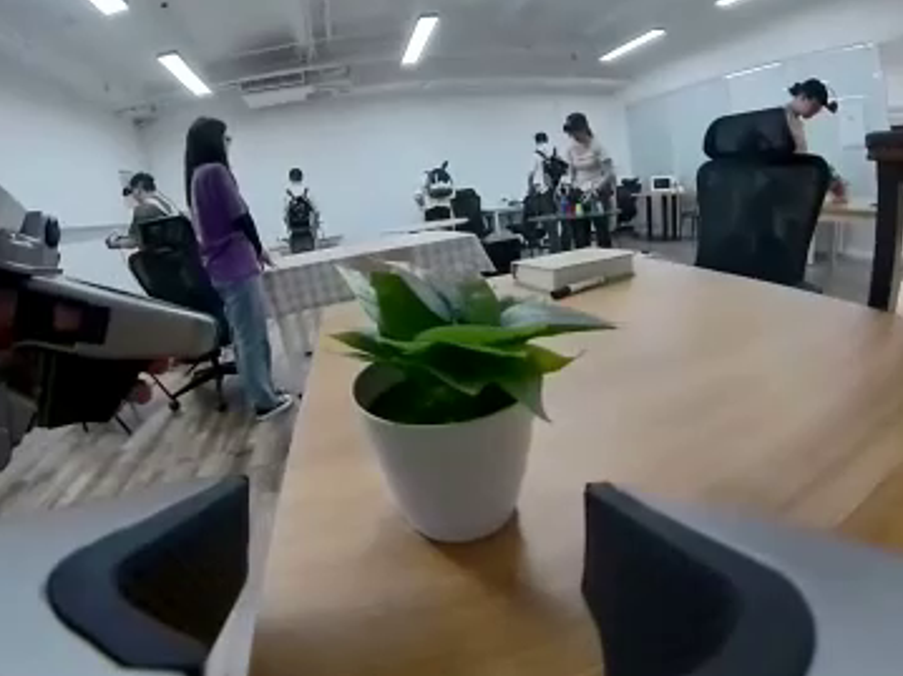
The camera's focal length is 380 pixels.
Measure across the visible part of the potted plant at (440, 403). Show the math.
Actual span ≈ 14.2 cm
Endpoints: (405, 511), (482, 279)
Apparent span = sqrt((482 - 405)^2 + (511 - 279)^2) = 244 px
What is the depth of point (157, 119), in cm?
462.6
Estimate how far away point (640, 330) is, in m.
0.454
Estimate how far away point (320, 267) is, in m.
1.978
